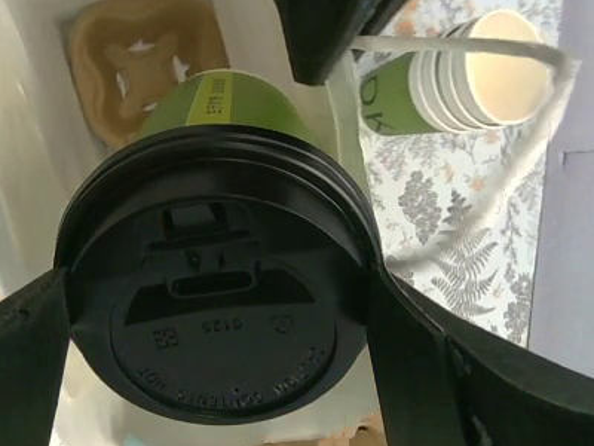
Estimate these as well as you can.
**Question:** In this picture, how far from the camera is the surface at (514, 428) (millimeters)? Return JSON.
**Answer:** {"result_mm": 76}

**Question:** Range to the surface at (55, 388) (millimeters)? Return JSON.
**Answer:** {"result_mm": 124}

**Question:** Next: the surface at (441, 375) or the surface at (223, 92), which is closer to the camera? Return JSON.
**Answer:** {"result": "surface at (441, 375)"}

